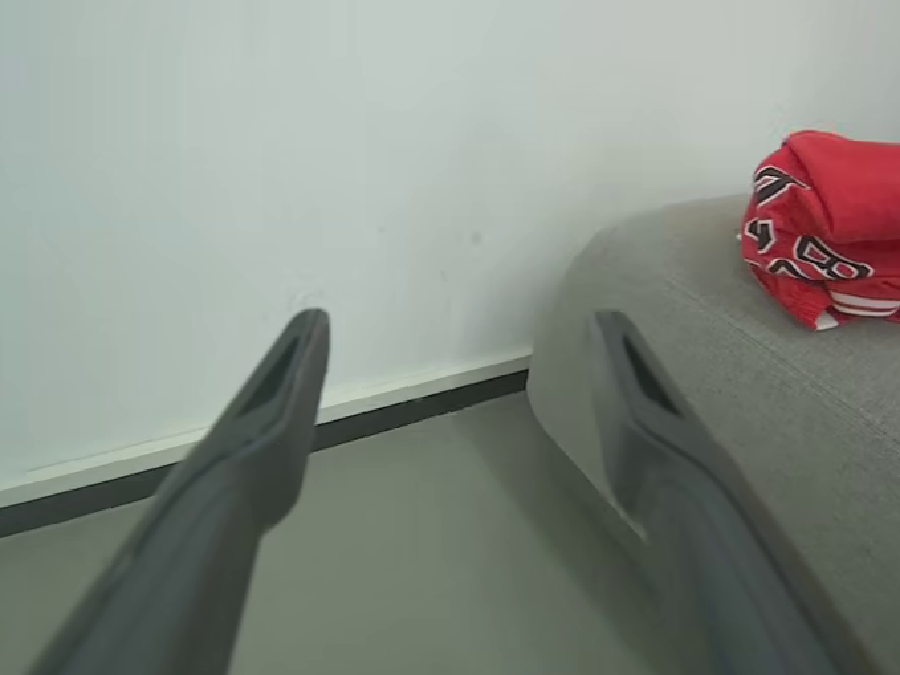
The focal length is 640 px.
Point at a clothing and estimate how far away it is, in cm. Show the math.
Position in the image: (882, 226)
Edges: (875, 317), (899, 144)
Size in the image = sqrt((899 - 875)**2 + (317 - 144)**2) = 175 px
Real size ~ 12.2 cm
Depth = focal length * real size / size in the image = 640 * 12.2 / 175 = 44.6 cm
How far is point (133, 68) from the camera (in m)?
0.47
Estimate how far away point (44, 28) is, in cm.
42.8
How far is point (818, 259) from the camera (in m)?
0.45
